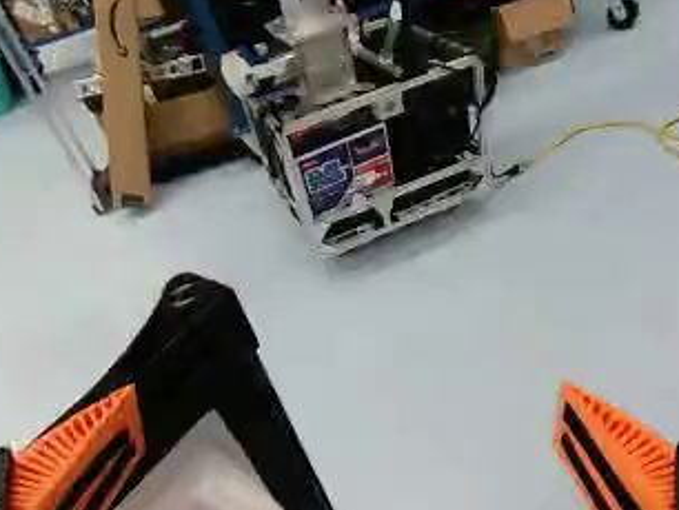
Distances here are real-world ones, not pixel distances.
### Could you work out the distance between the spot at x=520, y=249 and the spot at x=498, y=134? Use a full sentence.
The spot at x=498, y=134 lies at a distance from the spot at x=520, y=249 of about 0.67 metres.

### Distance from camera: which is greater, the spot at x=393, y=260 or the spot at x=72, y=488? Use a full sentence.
For the spot at x=393, y=260 versus the spot at x=72, y=488, the deeper object is the spot at x=393, y=260.

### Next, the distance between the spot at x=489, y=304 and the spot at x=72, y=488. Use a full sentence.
Taking depth into account, the spot at x=489, y=304 and the spot at x=72, y=488 are 1.26 metres apart.

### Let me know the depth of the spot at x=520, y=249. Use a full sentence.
The spot at x=520, y=249 has a depth from the camera of 1.45 metres.

